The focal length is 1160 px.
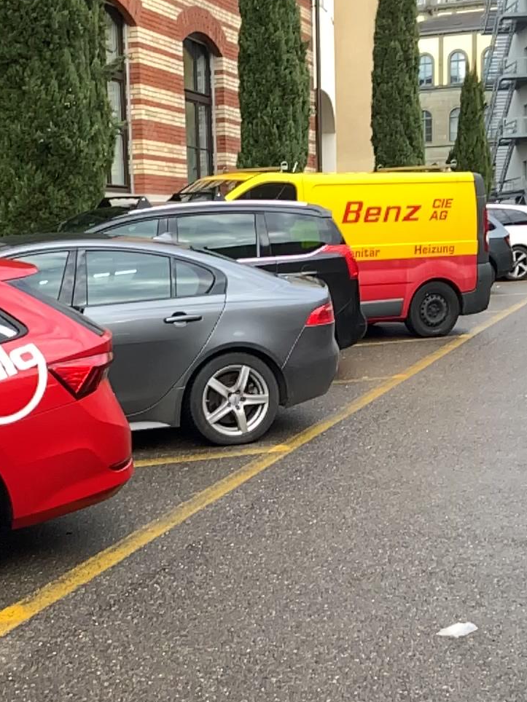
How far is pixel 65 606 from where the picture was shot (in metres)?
4.51

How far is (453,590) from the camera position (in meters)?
4.62

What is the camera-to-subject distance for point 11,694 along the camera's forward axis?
371 cm

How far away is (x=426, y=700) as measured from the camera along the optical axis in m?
3.65

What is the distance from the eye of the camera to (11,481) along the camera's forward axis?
15.9 ft
